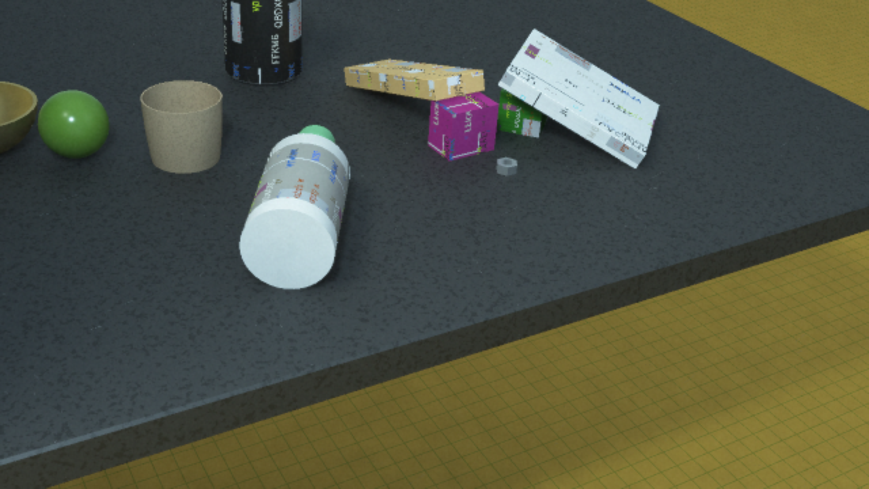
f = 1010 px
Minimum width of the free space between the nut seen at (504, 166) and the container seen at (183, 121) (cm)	22.8
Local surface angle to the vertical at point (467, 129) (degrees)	0
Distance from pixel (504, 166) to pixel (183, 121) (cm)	25.9
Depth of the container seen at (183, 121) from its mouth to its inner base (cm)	5.2
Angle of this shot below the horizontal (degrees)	32
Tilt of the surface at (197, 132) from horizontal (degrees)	87
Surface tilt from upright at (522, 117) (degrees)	0
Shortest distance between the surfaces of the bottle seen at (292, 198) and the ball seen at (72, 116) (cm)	14.8
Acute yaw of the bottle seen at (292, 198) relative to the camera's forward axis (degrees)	1
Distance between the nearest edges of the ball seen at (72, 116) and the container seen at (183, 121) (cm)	2.9
